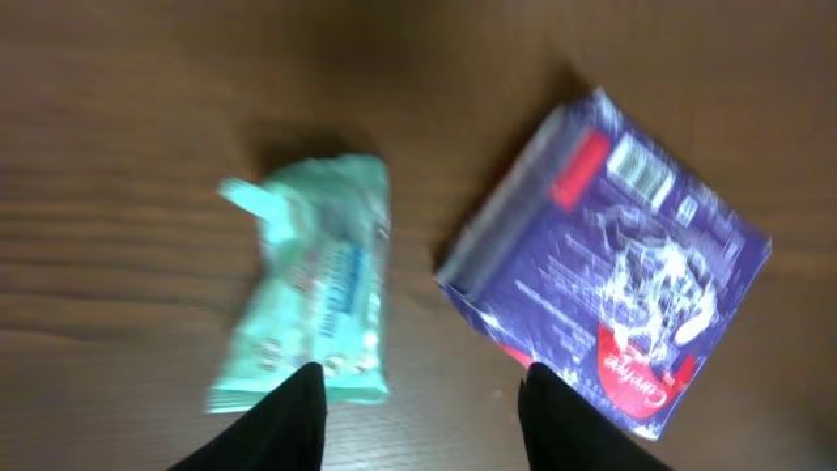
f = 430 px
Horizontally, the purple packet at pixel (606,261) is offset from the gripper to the right.
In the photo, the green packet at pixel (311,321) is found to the left of the gripper.
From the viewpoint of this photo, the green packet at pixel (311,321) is 0.188 meters away.
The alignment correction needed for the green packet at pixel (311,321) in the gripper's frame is 0.048 meters left and 0.044 meters down.
